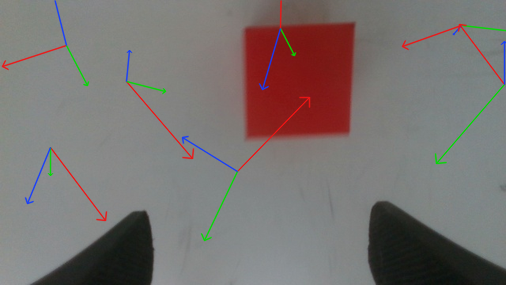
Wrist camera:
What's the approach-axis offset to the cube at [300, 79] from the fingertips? About 0.064m along the axis.
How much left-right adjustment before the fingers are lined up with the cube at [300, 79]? Around 0.018m right.
